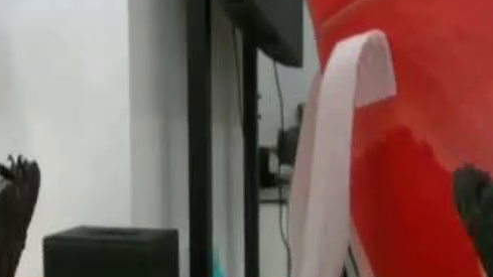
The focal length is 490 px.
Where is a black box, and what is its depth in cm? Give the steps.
Pixel: (105, 271)
Opposite edges: (44, 270), (178, 274)
Size in pixels = sqrt((178 - 44)^2 + (274 - 270)^2) = 134 px
Real size: about 22.4 cm
Distance from the camera = focal length * real size / size in pixels = 490 * 22.4 / 134 = 81.9 cm
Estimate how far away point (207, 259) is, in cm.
102.1
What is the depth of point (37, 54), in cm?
96.3
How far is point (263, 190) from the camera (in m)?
2.040
